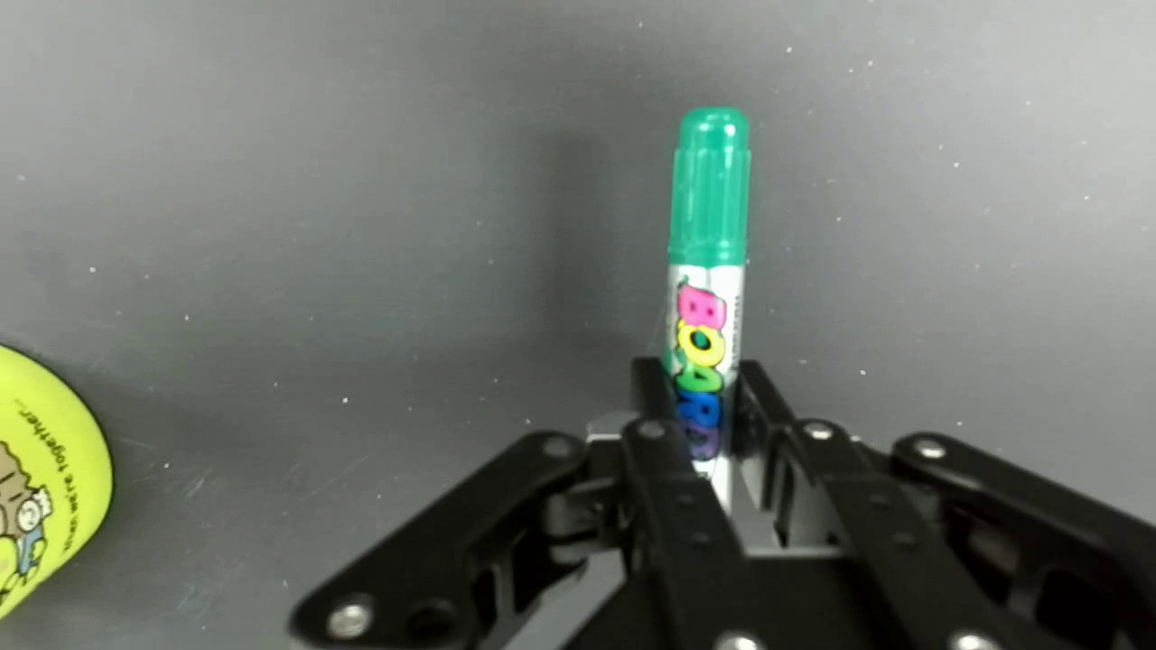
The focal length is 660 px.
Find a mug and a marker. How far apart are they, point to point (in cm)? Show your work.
Mug: at (54, 448), depth: about 19.3 cm
Marker: at (712, 156), depth: about 14.7 cm
Difference across the image: about 19.7 cm
Depth difference = 19.3 - 14.7 = 4.6 cm
Straight-line distance = sqrt(difference across the image^2 + depth difference^2) = sqrt(19.7^2 + 4.6^2) = 20.2 cm
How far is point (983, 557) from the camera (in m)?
0.11
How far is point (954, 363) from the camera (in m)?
0.21
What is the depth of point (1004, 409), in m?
0.22
